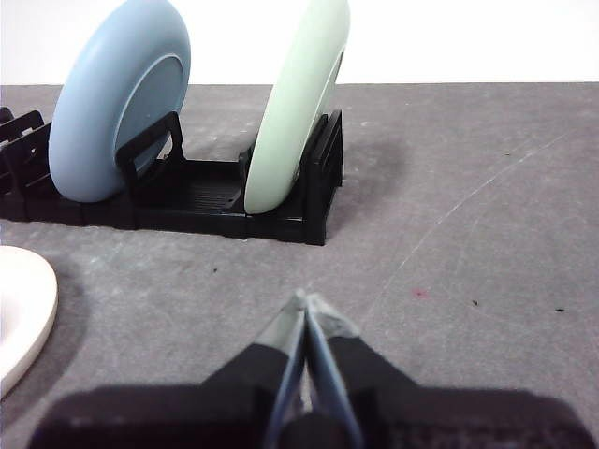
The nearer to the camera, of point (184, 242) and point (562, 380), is point (562, 380).
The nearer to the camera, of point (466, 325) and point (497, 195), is point (466, 325).
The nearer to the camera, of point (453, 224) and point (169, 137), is point (453, 224).
